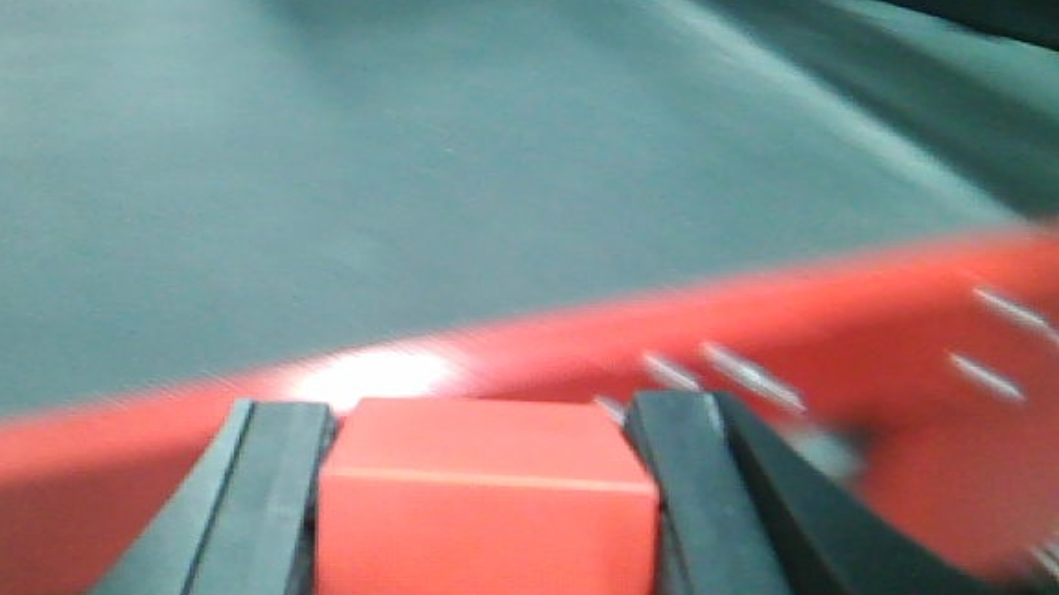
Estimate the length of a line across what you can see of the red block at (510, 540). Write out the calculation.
True span ≈ 3.4 cm
Edge pixels: (317, 540), (654, 540)
Span in the image = 654 - 317 = 337 px
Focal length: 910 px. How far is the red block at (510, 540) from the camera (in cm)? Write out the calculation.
Depth = focal length * true span / span in the image = 910 * 3.4 / 337 = 9.2 cm
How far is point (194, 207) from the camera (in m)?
0.64
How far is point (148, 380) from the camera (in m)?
0.49
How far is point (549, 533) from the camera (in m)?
0.09
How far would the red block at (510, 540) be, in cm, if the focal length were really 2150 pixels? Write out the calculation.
Depth = focal length * true span / span in the image = 2150 * 3.4 / 337 = 21.7 cm
